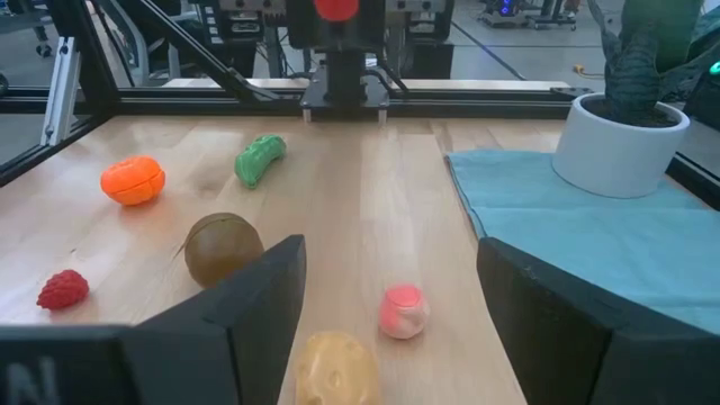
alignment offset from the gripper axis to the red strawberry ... left by 208 mm / down by 86 mm
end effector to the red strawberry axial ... 111 mm
